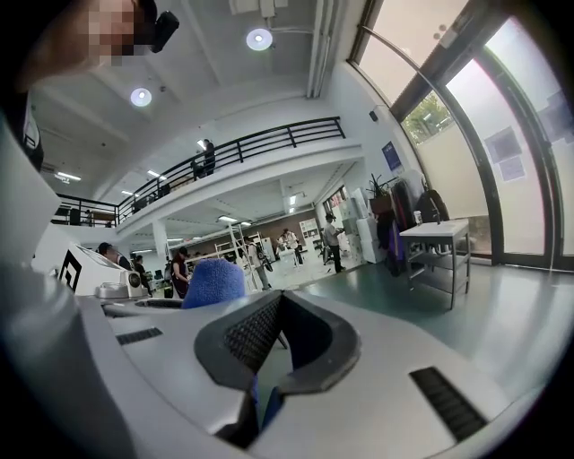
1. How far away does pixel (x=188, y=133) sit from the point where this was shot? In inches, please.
around 122.7 in
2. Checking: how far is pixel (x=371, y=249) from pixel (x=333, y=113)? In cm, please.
around 361.1 cm
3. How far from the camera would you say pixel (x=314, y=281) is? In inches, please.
around 119.2 in
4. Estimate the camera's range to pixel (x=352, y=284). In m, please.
around 2.178 m
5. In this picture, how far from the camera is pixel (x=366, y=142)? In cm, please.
around 233.2 cm
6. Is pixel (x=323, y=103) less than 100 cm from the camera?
nope
